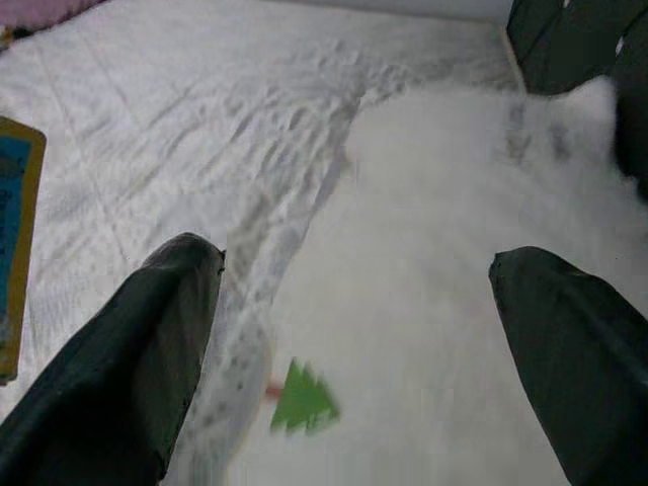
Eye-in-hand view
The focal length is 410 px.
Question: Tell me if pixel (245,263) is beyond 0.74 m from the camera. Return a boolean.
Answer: False

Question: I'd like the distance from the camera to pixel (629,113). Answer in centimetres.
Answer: Roughly 46.3 cm

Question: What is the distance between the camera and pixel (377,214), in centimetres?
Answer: Roughly 31.6 cm

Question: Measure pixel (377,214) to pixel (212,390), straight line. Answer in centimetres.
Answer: Roughly 21.7 cm

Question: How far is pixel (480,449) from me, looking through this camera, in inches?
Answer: Roughly 7.7 in

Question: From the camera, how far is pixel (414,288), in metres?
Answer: Roughly 0.256 m

